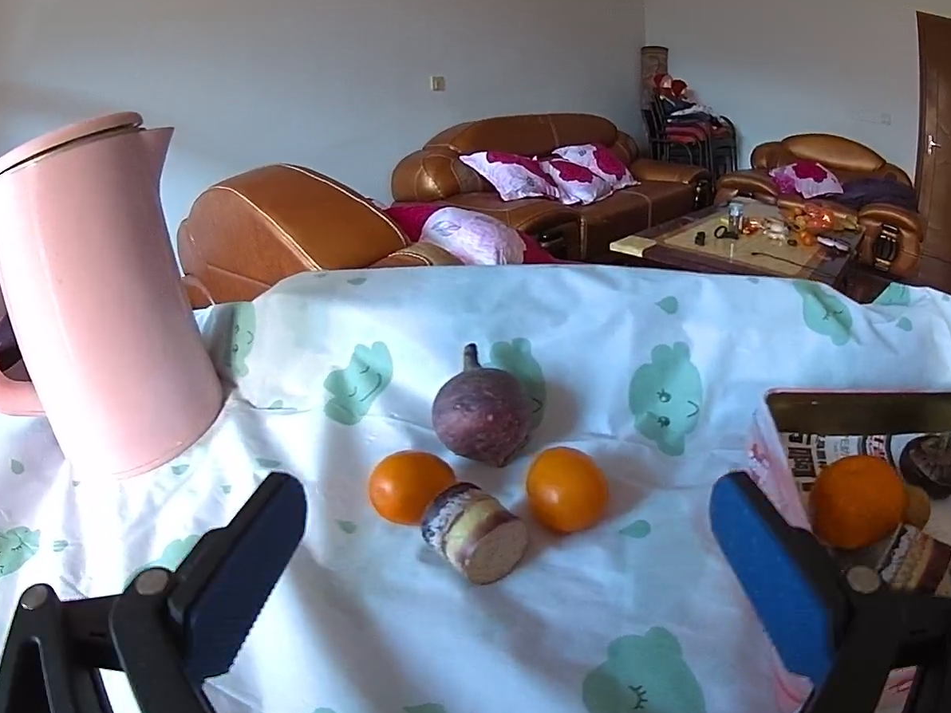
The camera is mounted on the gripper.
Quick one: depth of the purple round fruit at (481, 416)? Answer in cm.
From the viewpoint of this photo, the purple round fruit at (481, 416) is 23.2 cm away.
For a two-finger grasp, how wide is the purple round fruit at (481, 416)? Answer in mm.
The breadth of the purple round fruit at (481, 416) is about 51 mm.
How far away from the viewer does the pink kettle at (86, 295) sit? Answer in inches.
The range from the camera to the pink kettle at (86, 295) is 7.9 in.
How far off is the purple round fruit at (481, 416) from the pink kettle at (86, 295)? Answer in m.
The real-world distance between the pink kettle at (86, 295) and the purple round fruit at (481, 416) is approximately 0.236 m.
